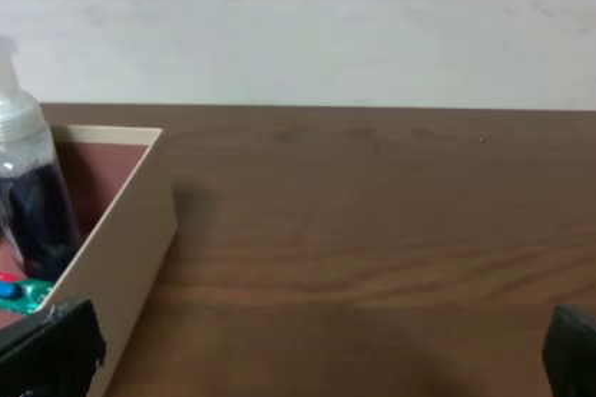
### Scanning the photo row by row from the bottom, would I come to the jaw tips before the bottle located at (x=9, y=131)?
Yes

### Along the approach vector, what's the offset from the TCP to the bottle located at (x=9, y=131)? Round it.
19 cm

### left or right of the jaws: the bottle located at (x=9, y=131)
Left

